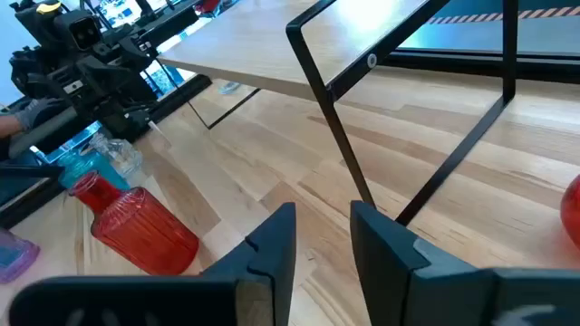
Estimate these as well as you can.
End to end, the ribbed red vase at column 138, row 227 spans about 0.098 metres.
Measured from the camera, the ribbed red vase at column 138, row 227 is 0.270 metres away.
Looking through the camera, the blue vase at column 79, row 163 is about 0.445 metres away.
